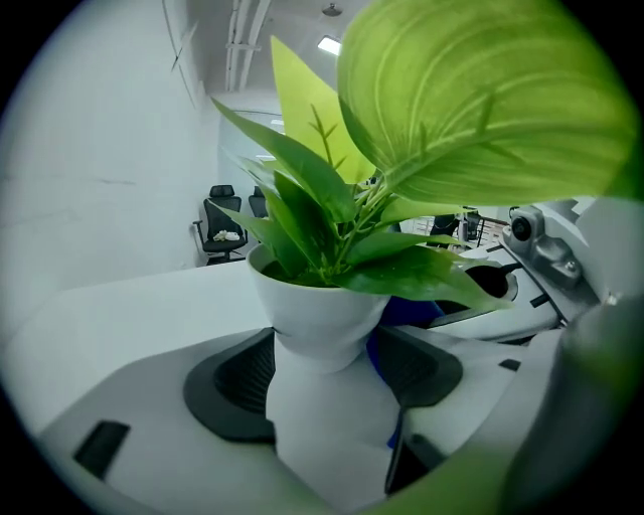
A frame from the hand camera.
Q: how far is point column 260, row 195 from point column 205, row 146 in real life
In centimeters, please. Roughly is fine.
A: approximately 108 cm
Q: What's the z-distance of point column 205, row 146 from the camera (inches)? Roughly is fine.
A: approximately 59 in
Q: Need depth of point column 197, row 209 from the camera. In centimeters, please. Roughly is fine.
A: approximately 160 cm
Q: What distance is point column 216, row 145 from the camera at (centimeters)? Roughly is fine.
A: approximately 158 cm
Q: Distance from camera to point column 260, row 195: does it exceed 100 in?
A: no
